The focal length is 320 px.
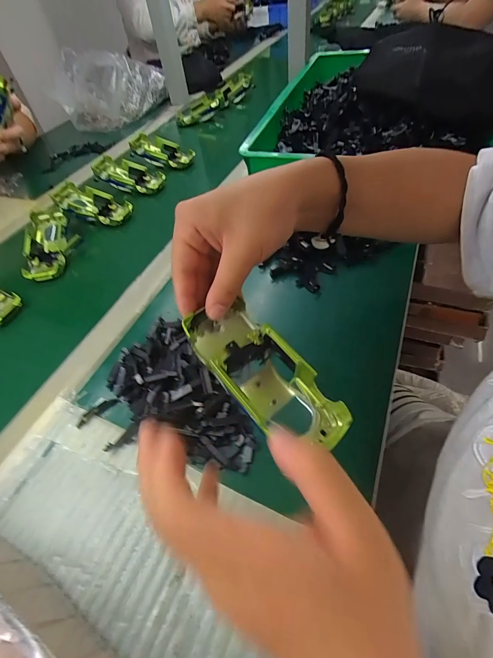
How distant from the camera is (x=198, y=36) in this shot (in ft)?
3.981

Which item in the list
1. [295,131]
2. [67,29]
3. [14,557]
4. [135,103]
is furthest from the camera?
[67,29]

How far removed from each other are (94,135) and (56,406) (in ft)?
2.626

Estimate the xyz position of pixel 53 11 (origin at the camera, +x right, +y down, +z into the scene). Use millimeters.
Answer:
(-700, -1148, 1158)

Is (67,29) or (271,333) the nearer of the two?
(271,333)

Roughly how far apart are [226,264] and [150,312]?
201mm

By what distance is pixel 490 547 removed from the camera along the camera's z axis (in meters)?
0.182

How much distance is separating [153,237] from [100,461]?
0.403 meters

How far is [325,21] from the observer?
1281mm

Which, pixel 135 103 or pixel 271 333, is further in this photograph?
pixel 135 103

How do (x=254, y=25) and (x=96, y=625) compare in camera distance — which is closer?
(x=96, y=625)

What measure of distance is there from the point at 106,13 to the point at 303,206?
146.5 cm

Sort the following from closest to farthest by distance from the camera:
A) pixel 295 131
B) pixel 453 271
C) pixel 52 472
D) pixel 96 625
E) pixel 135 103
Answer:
pixel 96 625, pixel 52 472, pixel 295 131, pixel 453 271, pixel 135 103

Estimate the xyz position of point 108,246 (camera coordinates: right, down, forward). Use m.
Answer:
(-0.236, -0.141, 0.547)

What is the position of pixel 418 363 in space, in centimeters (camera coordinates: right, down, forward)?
(53.9, 10.9, 100.2)

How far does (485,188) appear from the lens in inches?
10.33

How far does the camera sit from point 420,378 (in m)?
0.710

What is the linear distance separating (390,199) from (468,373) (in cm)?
169.6

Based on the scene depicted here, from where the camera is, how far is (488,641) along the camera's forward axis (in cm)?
15.2

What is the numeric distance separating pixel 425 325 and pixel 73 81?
1.080 m

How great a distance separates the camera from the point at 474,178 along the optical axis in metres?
0.266

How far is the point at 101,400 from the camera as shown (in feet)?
1.070

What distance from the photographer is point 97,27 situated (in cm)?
118.1
